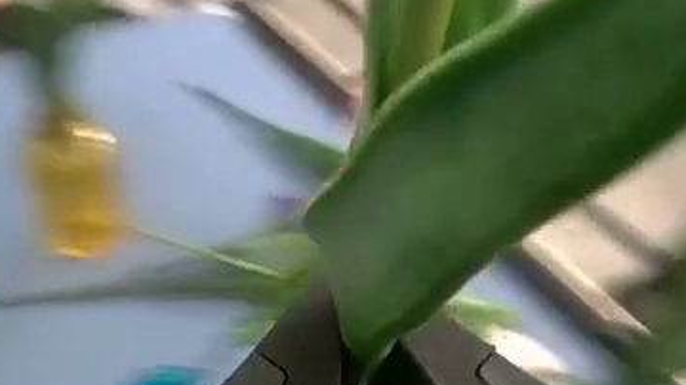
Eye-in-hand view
Input: Could you estimate how far point (147,235) is from the camera?
Options: 11.6 inches | 32.1 inches | 19.4 inches | 7.0 inches
Output: 19.4 inches
Input: How far is point (302,2) from point (484,197)?
Options: 97.0 inches | 68.5 inches
Output: 97.0 inches
Input: Report the point-to-point distance between point (481,204) and point (404,382).
Options: 0.3 inches | 0.5 inches | 0.9 inches
Output: 0.9 inches
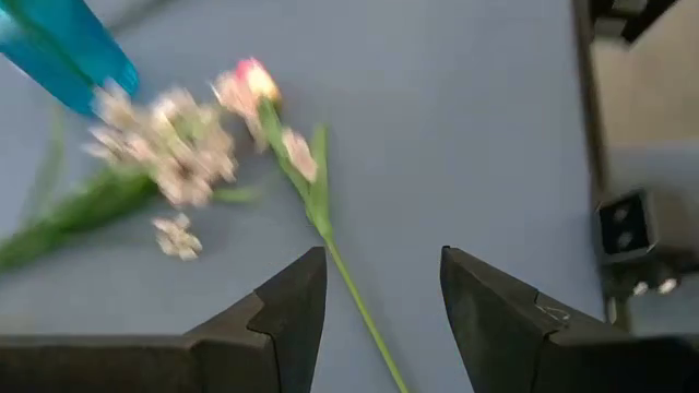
Input: Could you estimate how far point (510,129) is from the camera?
Options: 6.1 inches | 3.1 inches | 11.9 inches
Output: 11.9 inches
Input: How far is point (591,280) from point (229,129)?
Options: 2.2 inches | 11.9 inches | 6.8 inches | 3.9 inches
Output: 11.9 inches
Input: Report the point-to-point distance between point (510,129) and point (486,54).
Options: 1.8 inches | 3.2 inches
Output: 3.2 inches
